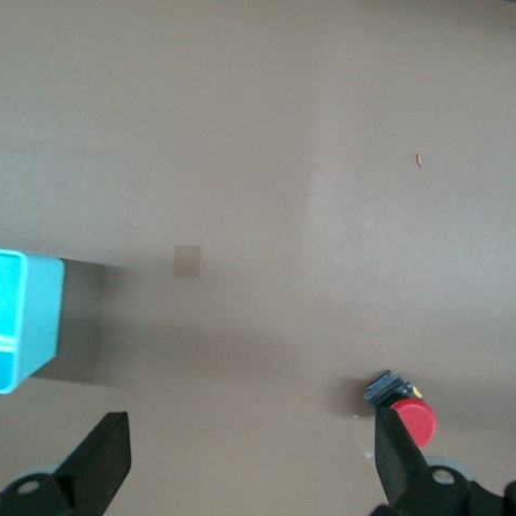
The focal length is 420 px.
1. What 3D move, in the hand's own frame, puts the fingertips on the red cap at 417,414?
Move the gripper 11.3 centimetres right, 6.5 centimetres down and 14.3 centimetres forward.
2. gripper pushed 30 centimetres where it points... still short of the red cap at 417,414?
no
